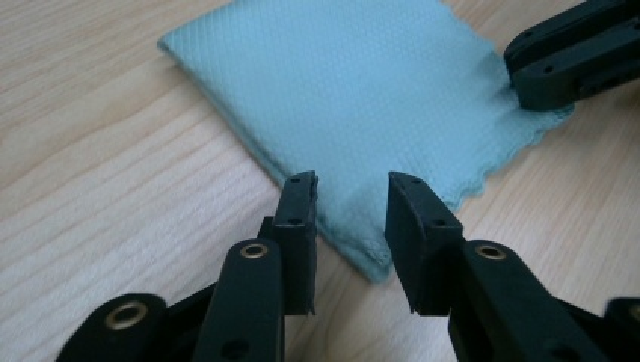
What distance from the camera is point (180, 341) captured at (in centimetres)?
6.1

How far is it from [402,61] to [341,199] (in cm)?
8.3

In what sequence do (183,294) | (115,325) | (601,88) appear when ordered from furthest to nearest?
(601,88), (183,294), (115,325)

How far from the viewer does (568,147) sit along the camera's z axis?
0.14 meters

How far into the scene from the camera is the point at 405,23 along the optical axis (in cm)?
15.7

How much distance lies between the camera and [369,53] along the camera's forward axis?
0.15 metres

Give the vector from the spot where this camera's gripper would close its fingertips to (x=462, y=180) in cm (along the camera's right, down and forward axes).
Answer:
(4.0, -0.8, 0.0)

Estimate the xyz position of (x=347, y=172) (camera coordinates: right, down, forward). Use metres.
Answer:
(0.009, -0.003, 0.105)

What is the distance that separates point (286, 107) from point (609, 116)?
153 millimetres

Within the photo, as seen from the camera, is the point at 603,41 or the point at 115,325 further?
the point at 603,41

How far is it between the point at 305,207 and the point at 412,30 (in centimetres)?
12.0

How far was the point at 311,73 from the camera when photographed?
13.8 cm

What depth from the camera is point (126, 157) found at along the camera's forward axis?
0.12 m

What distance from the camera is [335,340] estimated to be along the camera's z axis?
9.9 centimetres

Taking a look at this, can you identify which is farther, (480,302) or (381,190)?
(381,190)

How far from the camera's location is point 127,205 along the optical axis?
109mm

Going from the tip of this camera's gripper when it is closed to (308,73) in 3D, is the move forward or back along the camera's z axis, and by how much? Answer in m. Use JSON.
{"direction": "forward", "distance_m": 0.024}

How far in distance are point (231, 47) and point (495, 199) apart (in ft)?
0.40

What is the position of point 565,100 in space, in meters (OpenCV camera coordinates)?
(0.096, -0.032, 0.127)

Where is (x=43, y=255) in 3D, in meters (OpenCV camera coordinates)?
(-0.084, 0.023, 0.099)

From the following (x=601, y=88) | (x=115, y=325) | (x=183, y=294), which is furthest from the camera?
(x=601, y=88)

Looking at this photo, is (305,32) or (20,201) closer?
(20,201)

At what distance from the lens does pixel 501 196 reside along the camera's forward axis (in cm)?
12.8

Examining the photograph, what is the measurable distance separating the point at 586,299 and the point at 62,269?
17.3 centimetres

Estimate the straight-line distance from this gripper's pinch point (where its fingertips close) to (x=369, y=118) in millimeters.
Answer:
34

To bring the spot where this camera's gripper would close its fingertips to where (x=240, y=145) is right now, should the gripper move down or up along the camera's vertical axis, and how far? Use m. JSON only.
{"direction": "up", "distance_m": 0.021}

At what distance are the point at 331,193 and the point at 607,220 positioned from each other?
115 millimetres
